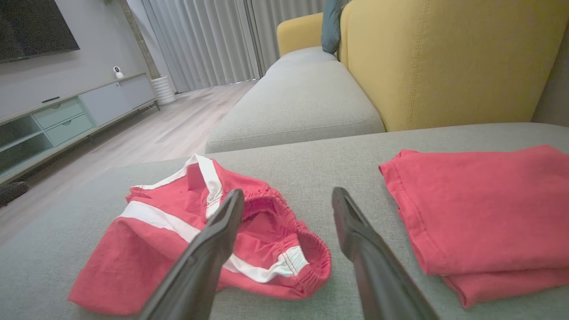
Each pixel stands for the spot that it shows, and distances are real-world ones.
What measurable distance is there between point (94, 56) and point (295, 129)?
123.83 inches

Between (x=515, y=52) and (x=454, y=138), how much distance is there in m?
0.256

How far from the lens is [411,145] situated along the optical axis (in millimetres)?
362

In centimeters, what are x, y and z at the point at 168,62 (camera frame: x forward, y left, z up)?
(365.1, 197.7, 195.2)

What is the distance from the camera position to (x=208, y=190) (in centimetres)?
25.6

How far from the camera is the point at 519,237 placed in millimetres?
168

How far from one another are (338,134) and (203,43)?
12.348 feet

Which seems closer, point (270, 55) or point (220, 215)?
point (220, 215)

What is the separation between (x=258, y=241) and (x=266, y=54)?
149.99 inches

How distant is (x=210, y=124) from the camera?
6.512 feet

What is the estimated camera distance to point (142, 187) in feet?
1.270

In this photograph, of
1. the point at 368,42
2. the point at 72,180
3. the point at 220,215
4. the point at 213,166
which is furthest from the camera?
the point at 72,180

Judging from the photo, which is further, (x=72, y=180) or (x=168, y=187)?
(x=72, y=180)

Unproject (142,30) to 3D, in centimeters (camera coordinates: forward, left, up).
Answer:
(313.2, 210.5, 218.2)

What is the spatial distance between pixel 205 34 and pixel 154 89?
4.030ft

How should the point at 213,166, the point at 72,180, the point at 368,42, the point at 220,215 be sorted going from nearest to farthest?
the point at 220,215 → the point at 213,166 → the point at 368,42 → the point at 72,180

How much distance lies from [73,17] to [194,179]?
332.9 cm

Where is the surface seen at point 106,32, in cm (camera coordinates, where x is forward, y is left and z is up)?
(258.3, 220.6, 180.4)

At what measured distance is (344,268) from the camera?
20.4cm

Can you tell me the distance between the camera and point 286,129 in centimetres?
63.5

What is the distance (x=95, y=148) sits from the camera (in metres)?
2.073

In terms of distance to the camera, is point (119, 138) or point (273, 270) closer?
point (273, 270)

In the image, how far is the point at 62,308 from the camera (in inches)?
9.16
